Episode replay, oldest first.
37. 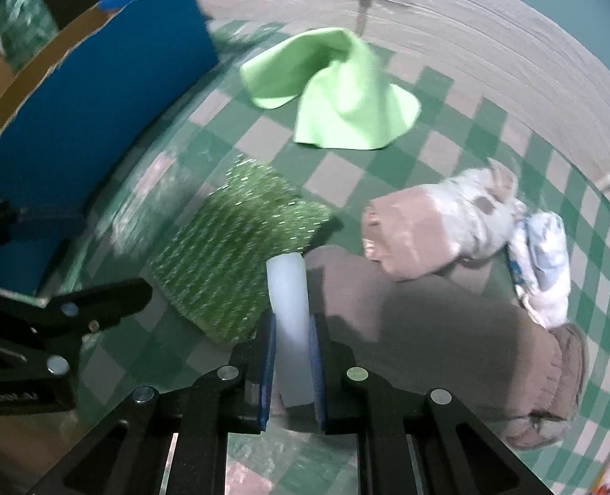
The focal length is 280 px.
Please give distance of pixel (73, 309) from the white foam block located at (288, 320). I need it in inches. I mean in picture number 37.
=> 3.6
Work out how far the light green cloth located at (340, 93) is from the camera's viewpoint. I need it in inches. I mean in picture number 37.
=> 7.1
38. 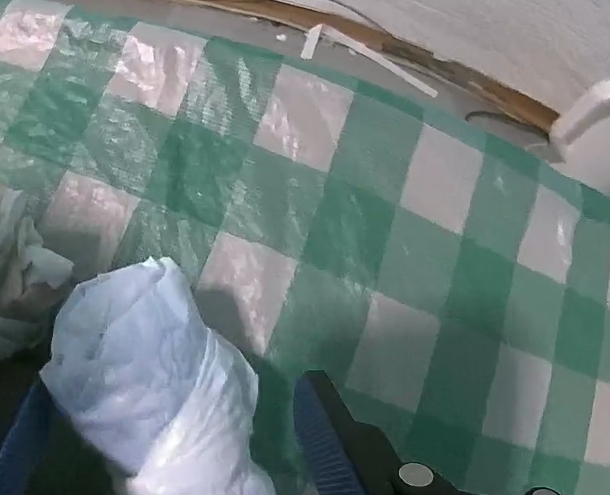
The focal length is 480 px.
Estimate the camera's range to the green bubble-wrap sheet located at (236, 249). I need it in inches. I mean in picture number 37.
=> 6.2
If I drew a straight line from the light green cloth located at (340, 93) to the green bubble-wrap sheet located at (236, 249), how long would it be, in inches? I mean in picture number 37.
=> 5.3
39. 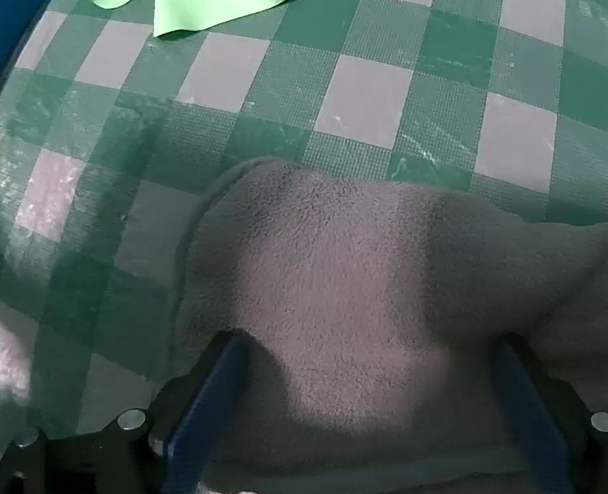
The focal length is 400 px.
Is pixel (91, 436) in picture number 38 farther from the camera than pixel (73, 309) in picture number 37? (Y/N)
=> Y
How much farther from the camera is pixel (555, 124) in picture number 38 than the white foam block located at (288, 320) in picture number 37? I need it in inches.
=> 19.5
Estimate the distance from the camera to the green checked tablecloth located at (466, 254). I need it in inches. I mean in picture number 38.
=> 7.2
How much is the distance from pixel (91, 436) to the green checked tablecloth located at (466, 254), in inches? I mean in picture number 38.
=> 5.8
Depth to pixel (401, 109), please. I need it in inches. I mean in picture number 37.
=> 7.5
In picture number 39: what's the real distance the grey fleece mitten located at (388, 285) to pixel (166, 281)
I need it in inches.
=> 3.0
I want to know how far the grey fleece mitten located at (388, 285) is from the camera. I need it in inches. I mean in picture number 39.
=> 4.3
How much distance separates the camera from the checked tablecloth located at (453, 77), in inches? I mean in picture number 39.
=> 5.3
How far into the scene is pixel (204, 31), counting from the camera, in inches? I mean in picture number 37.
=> 7.3
